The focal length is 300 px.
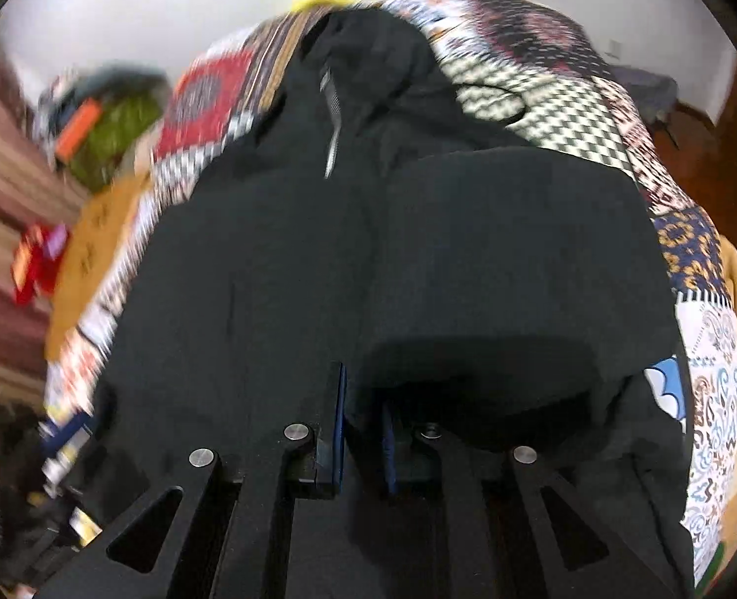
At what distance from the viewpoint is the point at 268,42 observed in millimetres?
329

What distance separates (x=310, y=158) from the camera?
0.703 feet

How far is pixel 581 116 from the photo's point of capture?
231mm

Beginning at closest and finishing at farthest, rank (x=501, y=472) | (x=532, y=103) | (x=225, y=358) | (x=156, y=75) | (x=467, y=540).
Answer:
(x=467, y=540) < (x=501, y=472) < (x=225, y=358) < (x=532, y=103) < (x=156, y=75)

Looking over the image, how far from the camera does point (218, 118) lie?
1.037ft

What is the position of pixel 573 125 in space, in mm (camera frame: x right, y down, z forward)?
(221, -183, 231)

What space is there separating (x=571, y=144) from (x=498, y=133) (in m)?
0.109

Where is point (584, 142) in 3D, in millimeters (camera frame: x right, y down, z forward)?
(224, -160, 224)

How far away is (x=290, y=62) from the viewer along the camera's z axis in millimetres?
306

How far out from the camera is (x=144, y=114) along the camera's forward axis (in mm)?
999

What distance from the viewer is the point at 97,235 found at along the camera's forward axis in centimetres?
47.9

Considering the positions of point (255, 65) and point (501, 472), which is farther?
point (255, 65)

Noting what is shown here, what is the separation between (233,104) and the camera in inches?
12.49

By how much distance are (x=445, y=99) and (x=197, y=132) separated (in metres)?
0.319

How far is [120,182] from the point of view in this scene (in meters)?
0.536

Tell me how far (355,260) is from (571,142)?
25.6 centimetres

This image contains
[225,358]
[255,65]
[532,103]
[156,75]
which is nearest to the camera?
[225,358]

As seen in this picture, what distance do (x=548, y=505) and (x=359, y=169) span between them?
211 millimetres

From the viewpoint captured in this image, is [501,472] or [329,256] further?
[329,256]

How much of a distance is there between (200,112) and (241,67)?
9.5cm

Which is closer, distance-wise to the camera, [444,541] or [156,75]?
[444,541]

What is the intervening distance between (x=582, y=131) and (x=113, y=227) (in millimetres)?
823

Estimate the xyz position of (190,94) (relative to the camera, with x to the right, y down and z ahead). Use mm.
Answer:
(-264, -310, 323)
